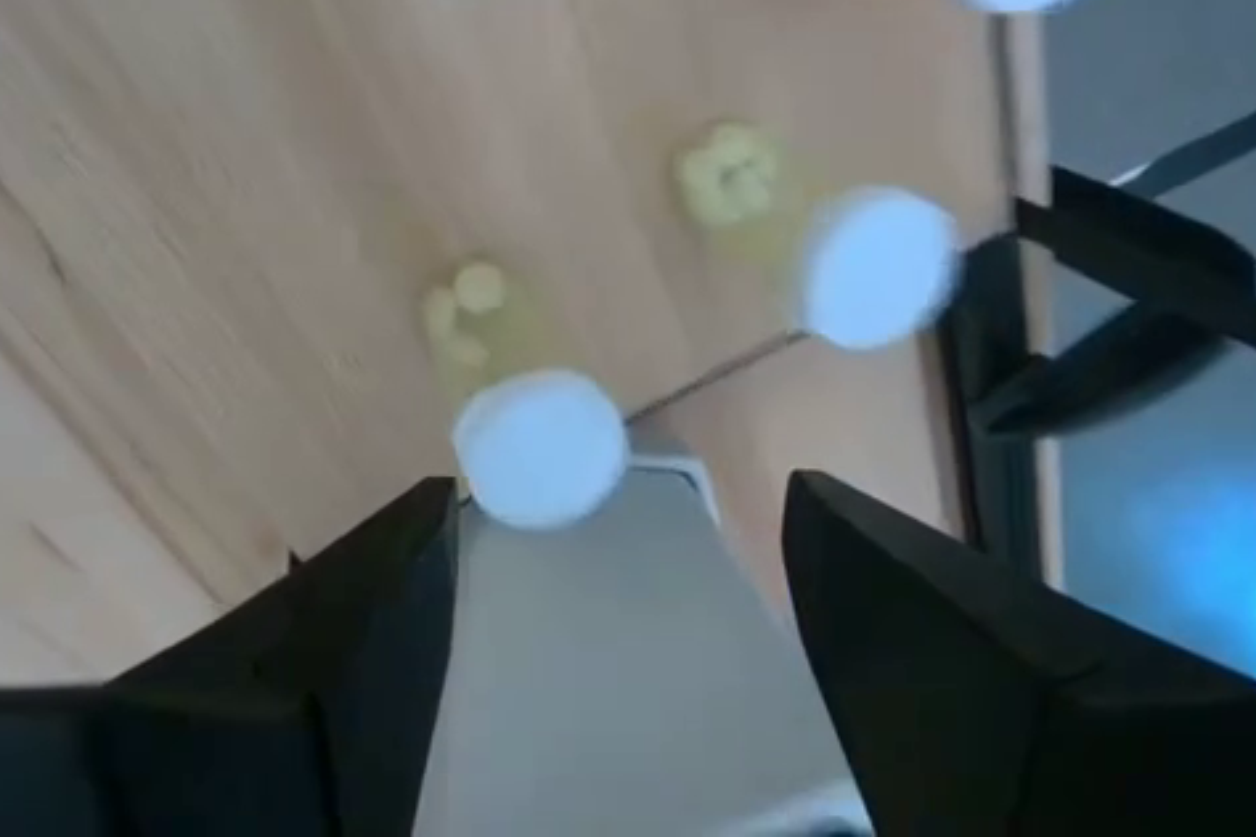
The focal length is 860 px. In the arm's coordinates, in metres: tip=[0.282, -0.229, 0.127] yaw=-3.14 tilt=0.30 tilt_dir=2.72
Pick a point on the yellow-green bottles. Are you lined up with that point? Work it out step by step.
Yellow-green bottles: pixel (539, 446)
Going straight down, the gripper lands at: (553, 389)
Gap right in the image ≈ -0.002 m
Gap up in the image ≈ -0.010 m
Image right, in the arm's axes = (cos(yaw), sin(yaw)) = (cos(-3.14), sin(-3.14)) = (-1.000, -0.002)
Image up, in the arm's axes = (-sin(yaw), cos(yaw)) = (0.002, -1.000)
Move = gap right · image right + gap up · image up = -0.002 · (-1.000, -0.002) + (-0.010) · (0.002, -1.000) = (0.002, 0.010) m
Goal = tip + move = (0.282, -0.229) + (0.002, 0.010) = (0.284, -0.219) m
Distance to move = √(0.002² + 0.010²) = 0.010 m
Lined up (within 0.02 m)? 0.010 < 0.02, so yes
